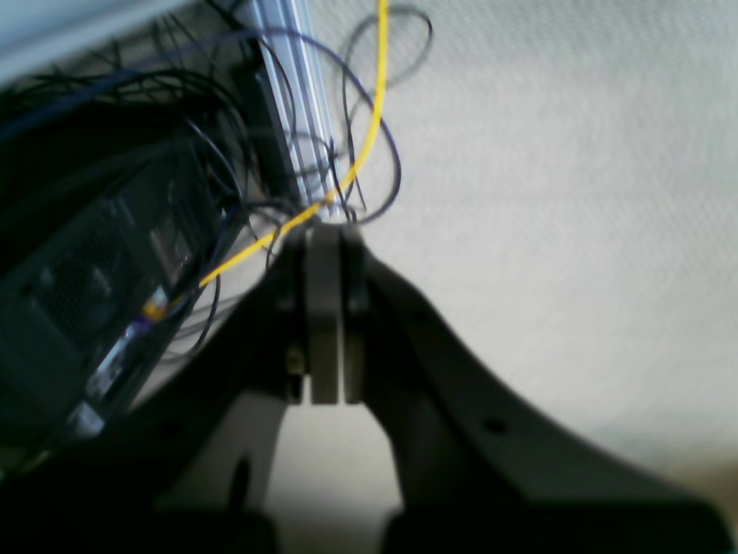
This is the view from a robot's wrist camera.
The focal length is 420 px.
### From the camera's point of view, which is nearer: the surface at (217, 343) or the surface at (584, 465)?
the surface at (584, 465)

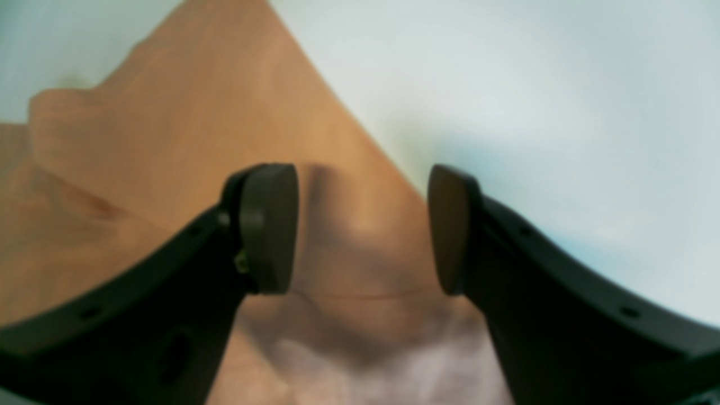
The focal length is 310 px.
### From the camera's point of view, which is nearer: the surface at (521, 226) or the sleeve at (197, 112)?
the surface at (521, 226)

